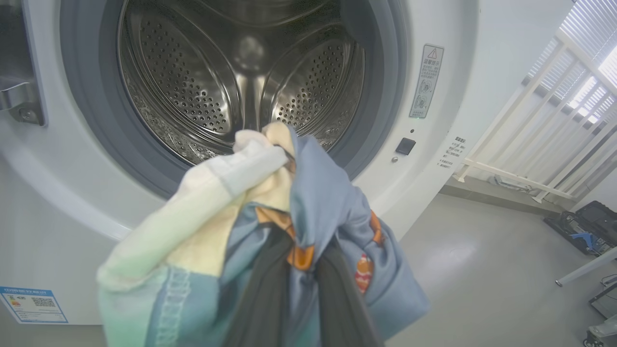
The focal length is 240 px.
### Relative to the camera, is pixel (131, 182) nearer than pixel (375, 165)?
Yes.

### Relative to the camera, is pixel (495, 144) nearer than pixel (204, 150)?
No.

### Relative to the camera, is pixel (364, 18) nearer than pixel (323, 113)?
Yes.

### In the actual world, pixel (452, 315) is how far from pixel (204, 150)? Report lengths in cm.
Approx. 87.5 centimetres.

